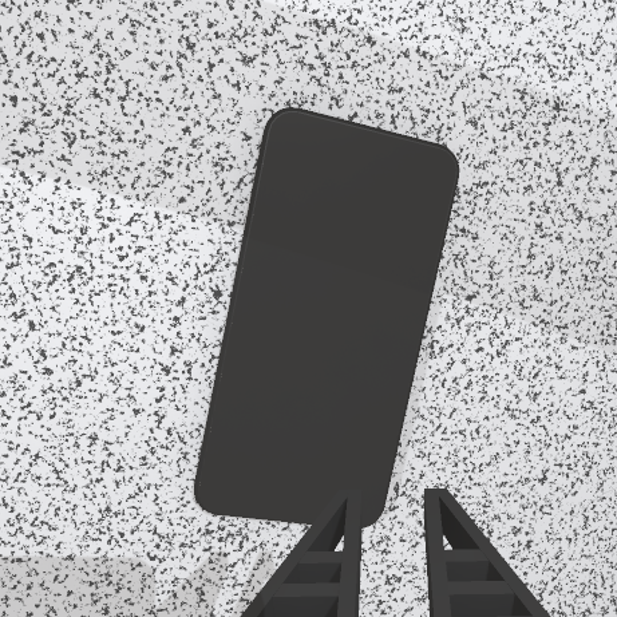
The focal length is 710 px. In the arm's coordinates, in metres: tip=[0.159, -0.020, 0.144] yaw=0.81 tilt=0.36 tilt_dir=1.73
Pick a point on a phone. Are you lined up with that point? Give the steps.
Phone: at (324, 317)
Where the gripper would land: (301, 330)
Gap right in the picture ≈ 0.009 m
Gap up in the picture ≈ 0.005 m
Picture right, in the arm's axes = (cos(yaw), sin(yaw)) = (cos(0.81), sin(0.81)) = (0.689, 0.724)
Picture up, in the arm's axes = (-sin(yaw), cos(yaw)) = (-0.724, 0.689)
Move = gap right × picture right + gap up × picture up = 0.009 × (0.689, 0.724) + 0.005 × (-0.724, 0.689) = (0.003, 0.010) m
Goal = tip + move = (0.159, -0.020) + (0.003, 0.010) = (0.162, -0.010) m
Length of the move = √(0.003² + 0.010²) = 0.010 m
Lined up (within 0.02 m)? 0.010 < 0.02, so yes
